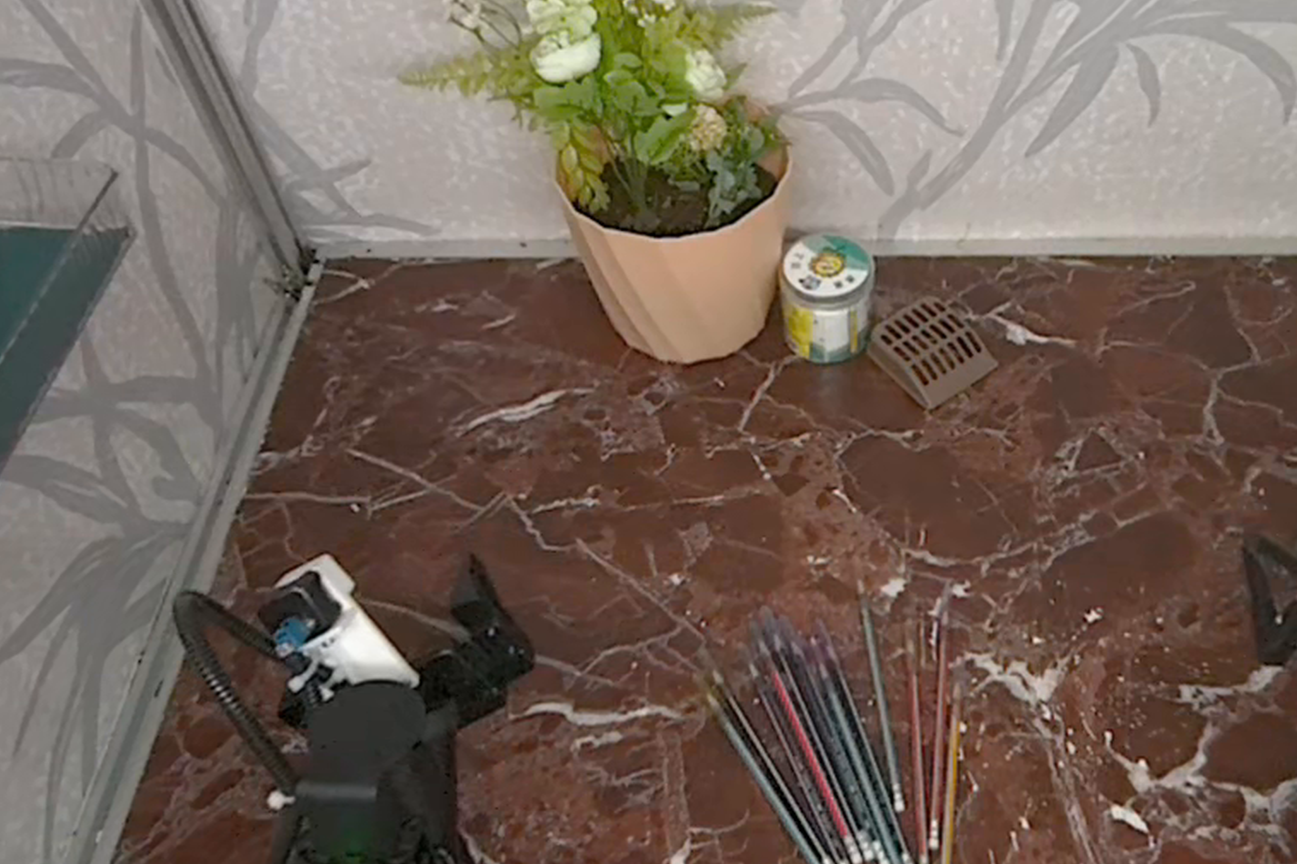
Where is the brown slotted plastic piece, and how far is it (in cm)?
(926, 349), 112.9 cm
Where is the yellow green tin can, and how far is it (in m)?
(827, 279), 1.096 m
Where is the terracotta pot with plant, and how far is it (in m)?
(673, 183), 1.062 m
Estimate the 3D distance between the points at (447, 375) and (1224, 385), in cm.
70.0
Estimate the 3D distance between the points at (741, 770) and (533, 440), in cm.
35.6
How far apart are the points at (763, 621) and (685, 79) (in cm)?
42.3
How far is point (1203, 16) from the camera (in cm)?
107.8
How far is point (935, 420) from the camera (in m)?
1.11
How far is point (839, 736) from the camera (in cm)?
91.4
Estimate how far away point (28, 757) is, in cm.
88.7
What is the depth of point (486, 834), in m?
0.88
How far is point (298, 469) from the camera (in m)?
1.08
